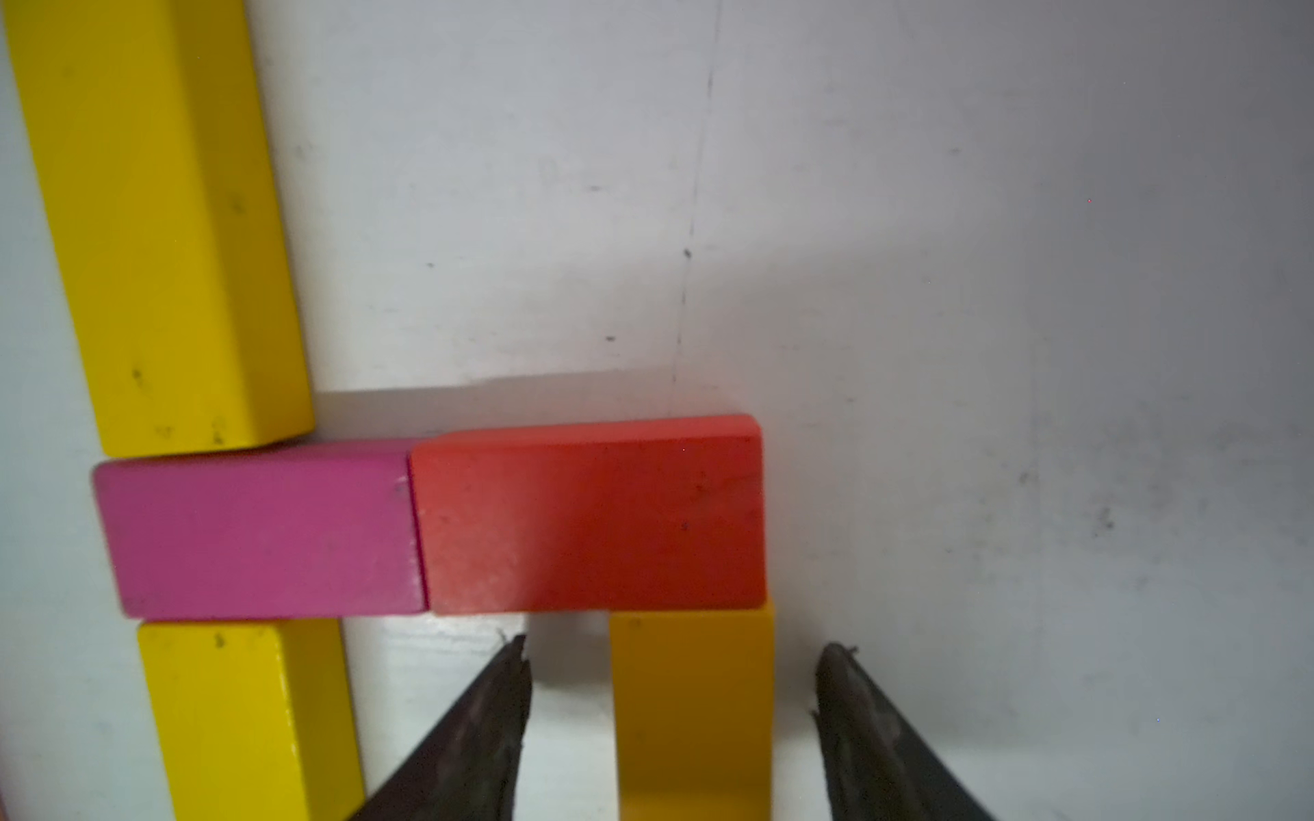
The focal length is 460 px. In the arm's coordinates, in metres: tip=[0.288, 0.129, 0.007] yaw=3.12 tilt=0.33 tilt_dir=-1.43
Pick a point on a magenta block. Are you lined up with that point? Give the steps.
Magenta block: at (280, 531)
Going straight down, the gripper lands at: (679, 676)
Gap right in the image ≈ -0.073 m
Gap up in the image ≈ 0.031 m
Image right, in the arm's axes = (cos(yaw), sin(yaw)) = (cos(3.12), sin(3.12)) = (-1.000, 0.022)
Image up, in the arm's axes = (-sin(yaw), cos(yaw)) = (-0.022, -1.000)
Move = gap right × image right + gap up × image up = -0.073 × (-1.000, 0.022) + 0.031 × (-0.022, -1.000) = (0.072, -0.033) m
Target = tip + move = (0.288, 0.129) + (0.072, -0.033) = (0.360, 0.096) m
Distance to move = √(0.072² + (-0.033)²) = 0.079 m
Lined up (within 0.02 m)? 0.079 ≥ 0.02, so no
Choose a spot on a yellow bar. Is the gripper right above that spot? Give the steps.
Yellow bar: at (248, 682)
Going straight down, the gripper lands at: (679, 676)
Gap right in the image ≈ -0.084 m
Gap up in the image ≈ 0.001 m
Image right, in the arm's axes = (cos(yaw), sin(yaw)) = (cos(3.12), sin(3.12)) = (-1.000, 0.022)
Image up, in the arm's axes = (-sin(yaw), cos(yaw)) = (-0.022, -1.000)
Move = gap right × image right + gap up × image up = -0.084 × (-1.000, 0.022) + 0.001 × (-0.022, -1.000) = (0.084, -0.003) m
Target = tip + move = (0.288, 0.129) + (0.084, -0.003) = (0.372, 0.126) m
Distance to move = √(0.084² + (-0.003)²) = 0.084 m
Lined up (within 0.02 m)? 0.084 ≥ 0.02, so no
